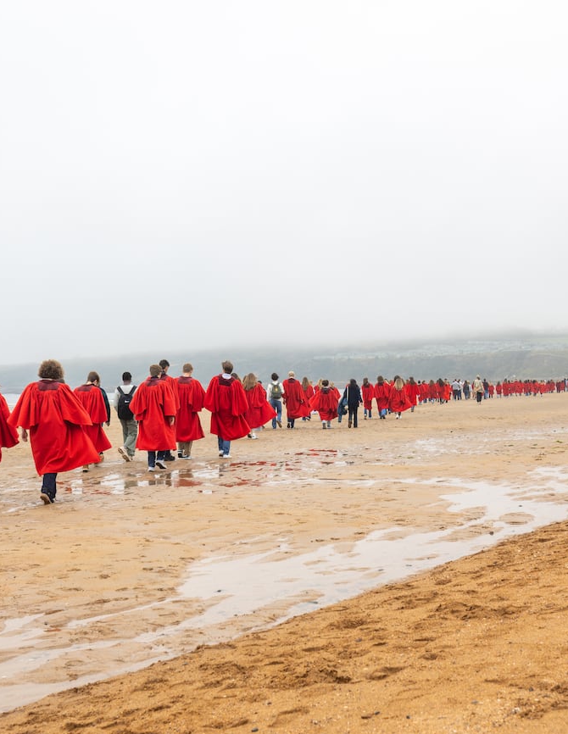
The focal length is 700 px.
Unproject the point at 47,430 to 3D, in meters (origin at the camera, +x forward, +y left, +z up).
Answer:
(10.49, 3.56, -0.97)

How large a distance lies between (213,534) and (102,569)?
165 centimetres

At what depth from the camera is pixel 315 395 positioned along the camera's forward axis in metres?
27.3

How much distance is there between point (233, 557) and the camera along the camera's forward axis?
6.87 metres

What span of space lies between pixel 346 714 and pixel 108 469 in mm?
12334

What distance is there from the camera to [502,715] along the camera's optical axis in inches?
107

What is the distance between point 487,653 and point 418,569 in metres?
2.66

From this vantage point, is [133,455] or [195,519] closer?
[195,519]

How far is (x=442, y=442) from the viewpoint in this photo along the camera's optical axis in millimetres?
18980

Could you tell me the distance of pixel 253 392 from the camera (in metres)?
21.3

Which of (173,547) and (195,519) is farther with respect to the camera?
(195,519)

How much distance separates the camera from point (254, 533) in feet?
25.7

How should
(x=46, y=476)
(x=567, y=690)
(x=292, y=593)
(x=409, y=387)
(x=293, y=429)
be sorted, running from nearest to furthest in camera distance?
(x=567, y=690) → (x=292, y=593) → (x=46, y=476) → (x=293, y=429) → (x=409, y=387)

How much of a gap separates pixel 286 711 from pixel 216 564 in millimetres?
3582

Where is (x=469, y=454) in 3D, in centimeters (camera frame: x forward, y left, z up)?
(1541, -409, -195)

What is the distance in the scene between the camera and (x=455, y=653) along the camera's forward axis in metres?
3.58

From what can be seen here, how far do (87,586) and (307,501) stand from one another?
431 centimetres

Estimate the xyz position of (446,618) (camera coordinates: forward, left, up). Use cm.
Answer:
(431, -101, -157)

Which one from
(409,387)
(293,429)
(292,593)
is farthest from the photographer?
(409,387)

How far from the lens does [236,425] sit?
1625cm

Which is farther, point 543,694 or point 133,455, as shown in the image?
point 133,455

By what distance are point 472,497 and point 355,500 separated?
165 cm

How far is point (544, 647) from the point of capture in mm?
3415
